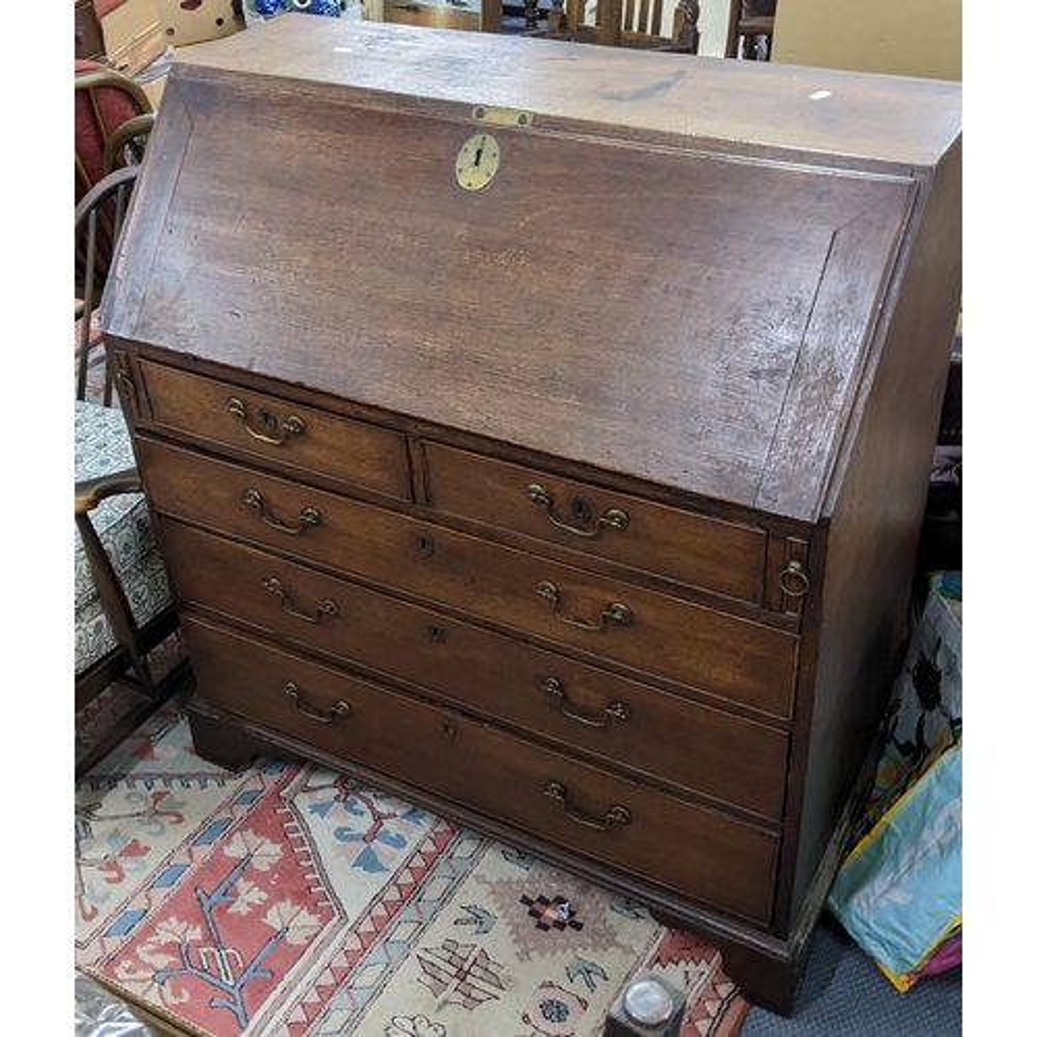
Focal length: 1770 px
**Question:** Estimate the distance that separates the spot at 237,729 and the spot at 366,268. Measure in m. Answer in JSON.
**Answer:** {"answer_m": 0.83}

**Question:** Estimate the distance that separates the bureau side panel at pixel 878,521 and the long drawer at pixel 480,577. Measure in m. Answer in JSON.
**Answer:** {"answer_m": 0.47}

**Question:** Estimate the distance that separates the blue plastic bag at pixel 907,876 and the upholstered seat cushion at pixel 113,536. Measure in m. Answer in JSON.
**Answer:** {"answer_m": 1.19}

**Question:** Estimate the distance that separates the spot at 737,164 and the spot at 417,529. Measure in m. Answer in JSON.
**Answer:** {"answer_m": 0.58}

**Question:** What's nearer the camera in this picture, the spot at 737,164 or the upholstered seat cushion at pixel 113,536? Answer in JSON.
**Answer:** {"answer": "spot at 737,164"}

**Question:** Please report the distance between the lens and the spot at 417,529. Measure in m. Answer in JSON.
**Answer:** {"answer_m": 2.13}

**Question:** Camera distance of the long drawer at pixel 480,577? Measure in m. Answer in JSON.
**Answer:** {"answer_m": 2.11}

